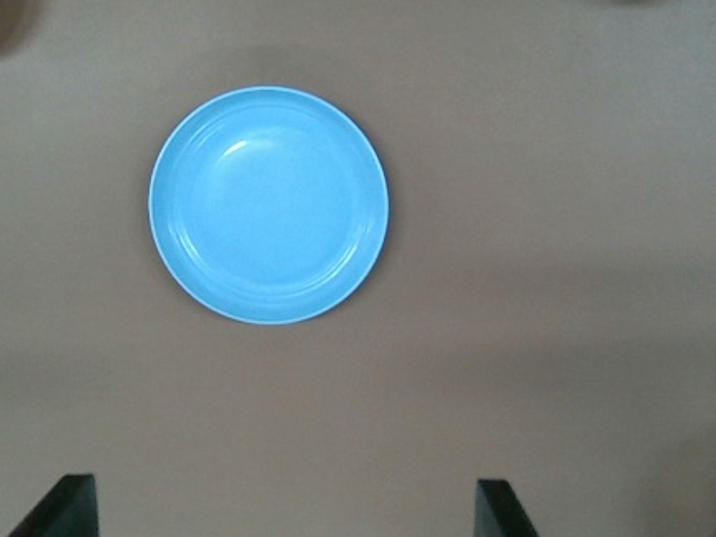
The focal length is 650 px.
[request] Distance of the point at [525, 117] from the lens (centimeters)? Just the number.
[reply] 54.5
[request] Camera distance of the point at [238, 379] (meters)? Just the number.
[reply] 0.583
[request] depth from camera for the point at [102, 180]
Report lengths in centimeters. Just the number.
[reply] 54.4
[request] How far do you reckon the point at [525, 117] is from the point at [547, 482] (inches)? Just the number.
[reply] 13.3
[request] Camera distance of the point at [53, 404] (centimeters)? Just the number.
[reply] 58.2
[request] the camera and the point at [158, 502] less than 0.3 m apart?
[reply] No
